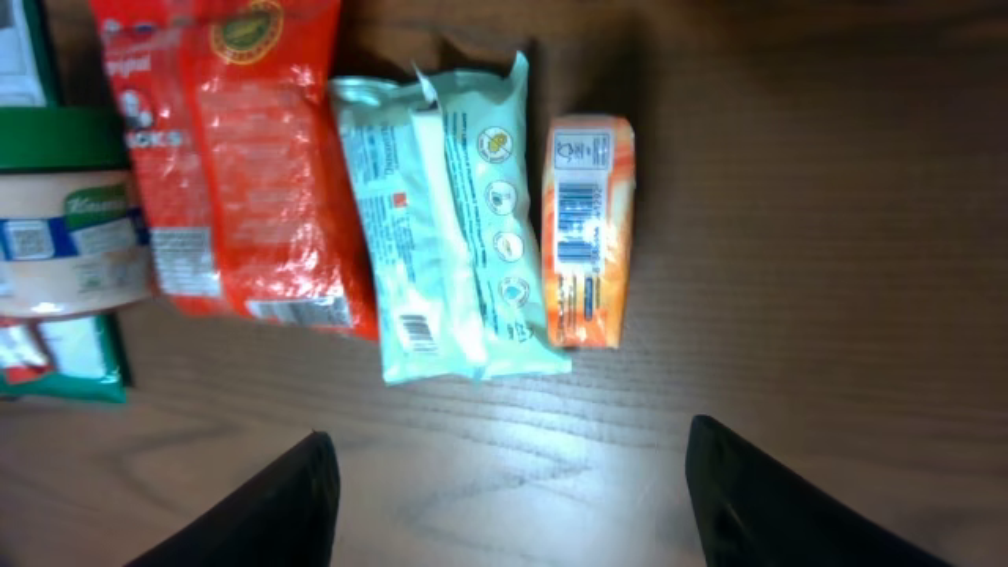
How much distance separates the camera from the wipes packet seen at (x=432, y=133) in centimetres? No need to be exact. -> The wipes packet seen at (x=432, y=133) sits about 19 centimetres away.
